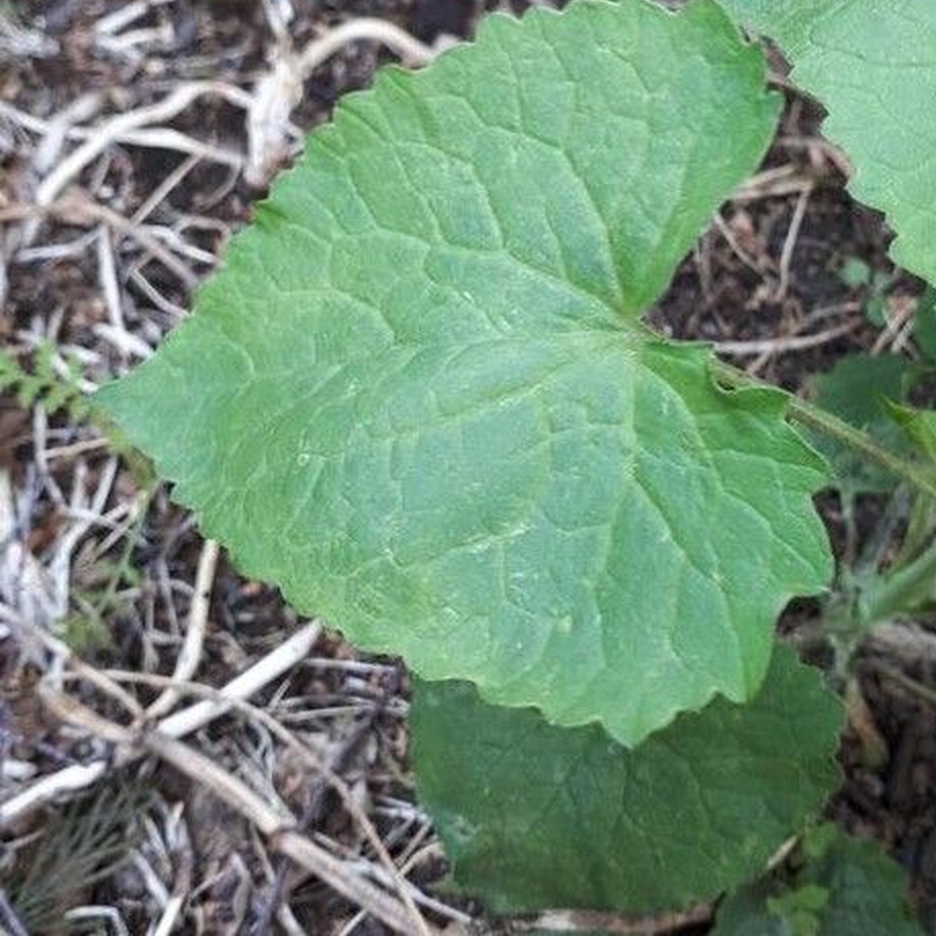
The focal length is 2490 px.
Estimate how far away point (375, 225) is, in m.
0.39
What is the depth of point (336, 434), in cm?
38.1
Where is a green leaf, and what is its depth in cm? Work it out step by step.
Location: (505, 375)
Endpoints: (481, 31), (548, 718)
Apparent size = sqrt((548 - 481)^2 + (718 - 31)^2) = 690 px
True size: about 10.7 cm
Depth = focal length * true size / apparent size = 2490 * 10.7 / 690 = 38.6 cm
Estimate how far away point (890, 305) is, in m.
0.52
